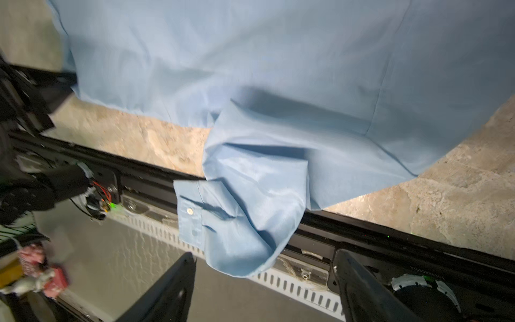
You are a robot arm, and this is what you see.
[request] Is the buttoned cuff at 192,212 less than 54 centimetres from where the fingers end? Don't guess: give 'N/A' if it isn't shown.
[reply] Yes.
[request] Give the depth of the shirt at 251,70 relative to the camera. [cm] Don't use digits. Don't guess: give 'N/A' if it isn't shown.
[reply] Twenty-three centimetres.
